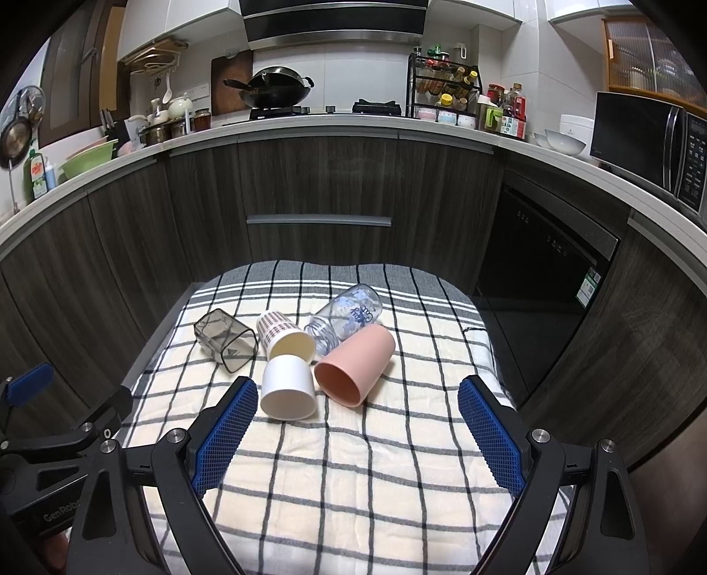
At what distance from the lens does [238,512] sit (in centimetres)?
21.0

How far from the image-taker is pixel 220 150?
82.3cm

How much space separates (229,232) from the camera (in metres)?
1.055

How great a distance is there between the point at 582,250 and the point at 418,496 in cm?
57.6

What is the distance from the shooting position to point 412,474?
0.869ft

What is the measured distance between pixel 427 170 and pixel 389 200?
18.2 cm

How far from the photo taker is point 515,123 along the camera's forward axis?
2.350 ft

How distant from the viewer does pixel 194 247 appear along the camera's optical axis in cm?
110.1

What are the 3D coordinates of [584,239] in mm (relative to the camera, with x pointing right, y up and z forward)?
(493, 140, 429)

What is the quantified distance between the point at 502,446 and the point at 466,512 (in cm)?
25.2

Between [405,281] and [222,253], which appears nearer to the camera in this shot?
[405,281]

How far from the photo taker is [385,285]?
22.00 inches

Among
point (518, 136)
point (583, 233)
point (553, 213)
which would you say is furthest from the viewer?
point (518, 136)

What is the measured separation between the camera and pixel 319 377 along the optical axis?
340 mm

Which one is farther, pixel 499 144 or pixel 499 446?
pixel 499 144

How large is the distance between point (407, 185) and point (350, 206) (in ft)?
0.734

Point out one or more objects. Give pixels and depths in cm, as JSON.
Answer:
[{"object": "checked cloth", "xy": [354, 478], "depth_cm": 26.0}, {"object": "patterned cup", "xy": [282, 331], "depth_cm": 35.1}, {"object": "white countertop", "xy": [309, 119], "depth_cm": 74.7}]

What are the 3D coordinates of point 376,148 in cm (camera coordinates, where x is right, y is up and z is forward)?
(6.0, 53.6, 82.8)
